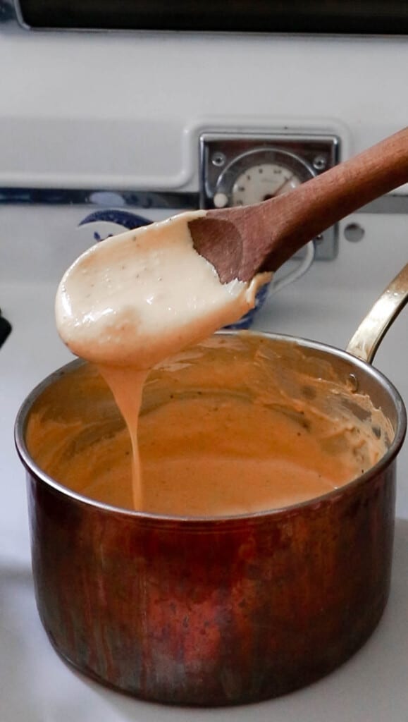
What is the Euclidean distance between the stove dial at x=260, y=177 and the pot rim at x=225, y=517? I need it in cm. Just the number.

37.3

distance from camera to the surface at x=230, y=154? I need it in cm. Just the number.

86.6

What distance separates the stove control panel at x=263, y=171 from the surface at x=2, y=22? I need it in cm. Just the number.

19.5

From the camera, how far is the pot rim at x=225, y=517? I need it in cm. Just the number.

54.0

The stove control panel at x=263, y=171 and the surface at x=262, y=370: which one is nearer to the camera?

surface at x=262, y=370

What is the direct line distance between the surface at x=230, y=154 and the surface at x=262, y=370? I need it in cm. Just the number.

19.4

What's the depth of the stove dial at x=260, y=177 in this frame? I need it in cm. Just the number.

86.3

Camera-to-surface at x=185, y=473 range? I need it in cm. Just the number.

77.0

